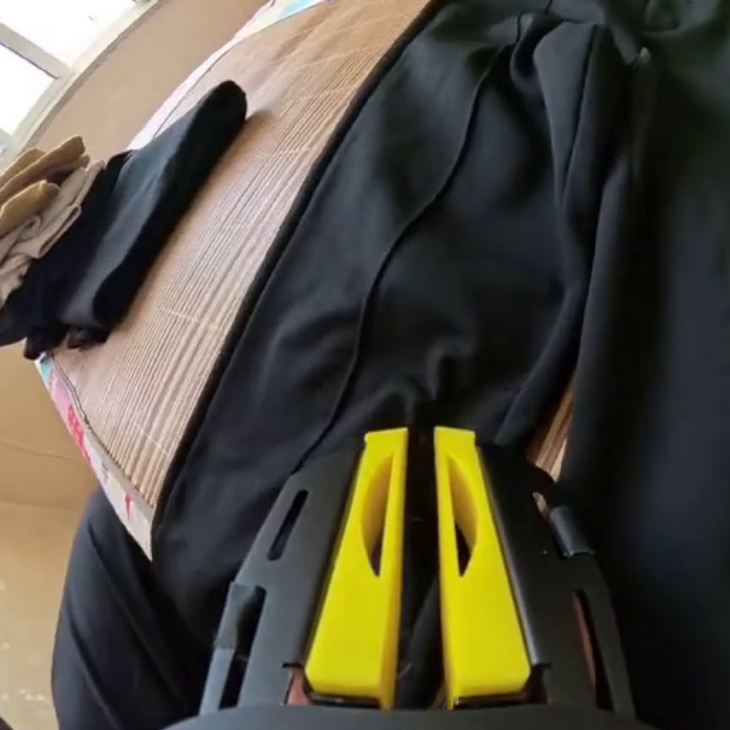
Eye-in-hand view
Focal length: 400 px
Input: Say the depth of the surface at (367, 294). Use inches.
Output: about 8.7 in
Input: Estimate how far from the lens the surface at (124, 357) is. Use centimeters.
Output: about 40.3 cm
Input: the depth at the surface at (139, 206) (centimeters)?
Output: about 48.0 cm
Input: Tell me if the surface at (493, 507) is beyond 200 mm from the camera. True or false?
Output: false
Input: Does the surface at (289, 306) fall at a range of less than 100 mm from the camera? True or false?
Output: false
